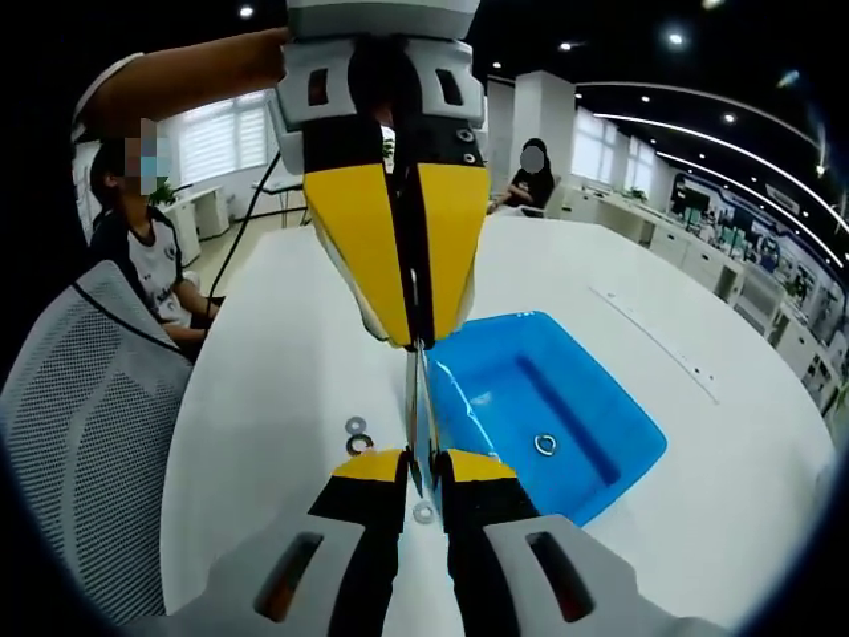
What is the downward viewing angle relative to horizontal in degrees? about 34°
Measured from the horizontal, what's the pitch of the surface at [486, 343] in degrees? about 88°
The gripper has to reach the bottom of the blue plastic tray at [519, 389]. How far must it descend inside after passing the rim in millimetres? about 49 mm
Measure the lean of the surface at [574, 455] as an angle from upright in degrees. about 90°
